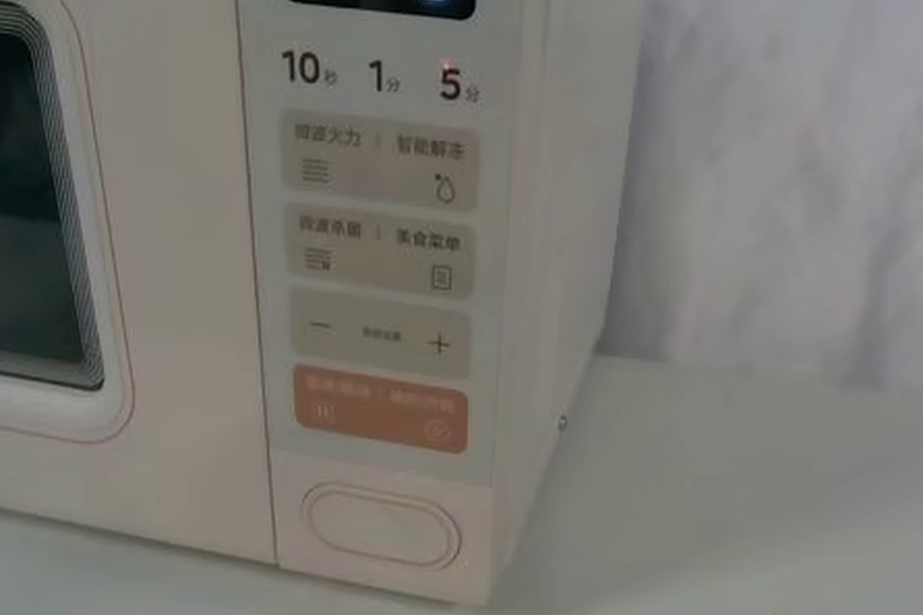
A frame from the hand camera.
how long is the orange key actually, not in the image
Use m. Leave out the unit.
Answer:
0.057
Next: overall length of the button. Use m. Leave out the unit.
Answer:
0.056
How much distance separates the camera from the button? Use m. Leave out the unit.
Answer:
0.280
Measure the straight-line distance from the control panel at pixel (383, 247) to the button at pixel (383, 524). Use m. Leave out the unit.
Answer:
0.099
